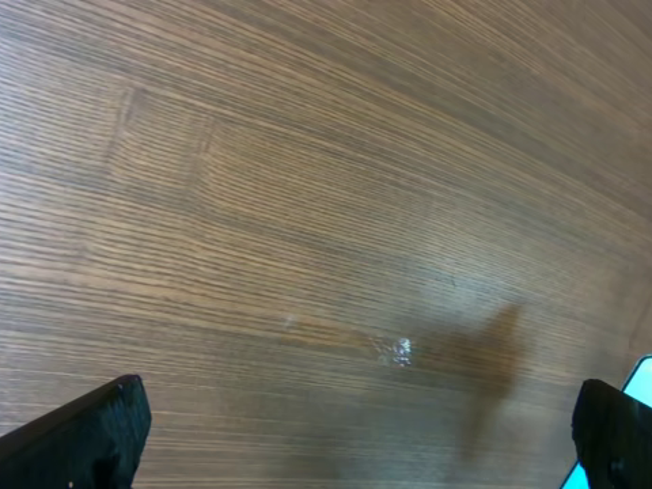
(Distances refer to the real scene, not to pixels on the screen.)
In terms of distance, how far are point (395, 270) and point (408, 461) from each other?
12.7cm

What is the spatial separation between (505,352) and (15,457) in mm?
297

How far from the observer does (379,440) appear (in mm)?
272

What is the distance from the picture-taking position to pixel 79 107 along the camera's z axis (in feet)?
0.670

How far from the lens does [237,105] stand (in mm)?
227

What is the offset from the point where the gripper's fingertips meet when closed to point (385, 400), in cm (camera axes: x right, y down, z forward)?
(2.9, 6.3, 17.7)

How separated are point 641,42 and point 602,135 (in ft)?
0.284

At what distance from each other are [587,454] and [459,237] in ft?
0.669

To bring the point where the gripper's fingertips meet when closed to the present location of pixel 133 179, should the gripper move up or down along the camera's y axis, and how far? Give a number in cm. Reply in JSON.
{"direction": "up", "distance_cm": 6.4}

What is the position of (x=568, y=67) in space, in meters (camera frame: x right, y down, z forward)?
(0.176, -0.129, 0.302)

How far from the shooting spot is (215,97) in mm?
223

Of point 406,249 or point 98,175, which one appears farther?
point 406,249

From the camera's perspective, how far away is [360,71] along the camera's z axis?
247 millimetres

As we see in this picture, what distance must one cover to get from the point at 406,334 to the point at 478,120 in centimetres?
14.6

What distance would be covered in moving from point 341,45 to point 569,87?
0.179 metres

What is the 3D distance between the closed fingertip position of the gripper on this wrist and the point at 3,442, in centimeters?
6.1

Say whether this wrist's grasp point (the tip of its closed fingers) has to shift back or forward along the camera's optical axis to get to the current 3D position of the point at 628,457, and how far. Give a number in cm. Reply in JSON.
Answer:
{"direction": "back", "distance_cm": 2.2}

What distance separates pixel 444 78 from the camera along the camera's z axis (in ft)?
0.874

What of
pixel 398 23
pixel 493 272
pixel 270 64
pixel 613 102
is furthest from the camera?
pixel 613 102

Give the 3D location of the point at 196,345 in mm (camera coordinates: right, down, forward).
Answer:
(-65, 51, 230)

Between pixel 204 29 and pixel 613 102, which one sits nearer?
pixel 204 29

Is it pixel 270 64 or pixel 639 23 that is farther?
pixel 639 23

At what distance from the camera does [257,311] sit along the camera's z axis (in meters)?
0.239

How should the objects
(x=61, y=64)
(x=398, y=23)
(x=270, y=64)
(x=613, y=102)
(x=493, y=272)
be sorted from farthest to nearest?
(x=613, y=102) > (x=493, y=272) > (x=398, y=23) > (x=270, y=64) > (x=61, y=64)

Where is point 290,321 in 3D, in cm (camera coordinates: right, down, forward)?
(-1.9, 4.2, 24.6)

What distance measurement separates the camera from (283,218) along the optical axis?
240mm

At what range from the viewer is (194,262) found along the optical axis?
0.743 ft
